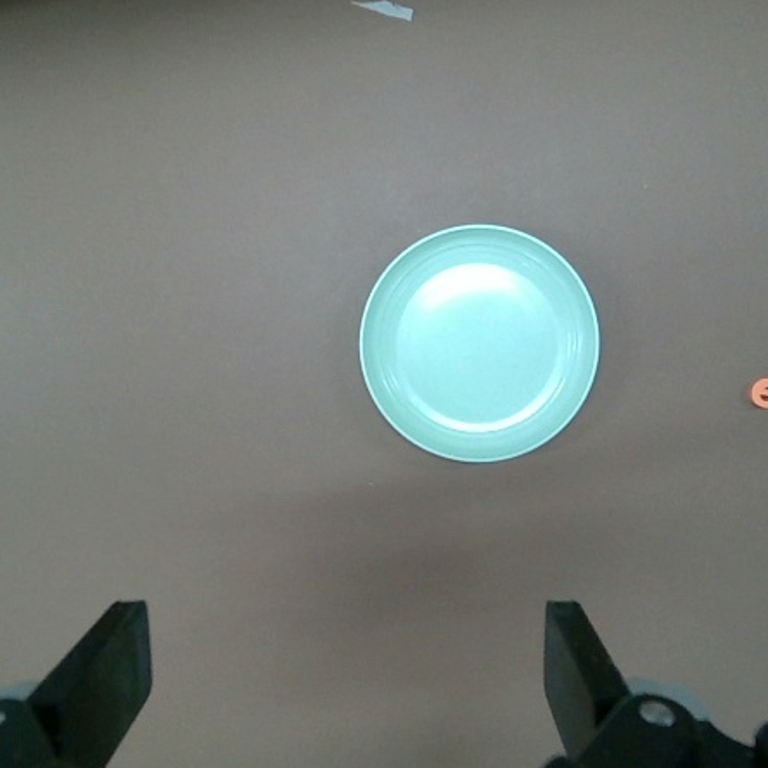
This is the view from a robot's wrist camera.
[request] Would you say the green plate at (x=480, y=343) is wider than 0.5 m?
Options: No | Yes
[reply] No
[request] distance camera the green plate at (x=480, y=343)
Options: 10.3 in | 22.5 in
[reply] 22.5 in
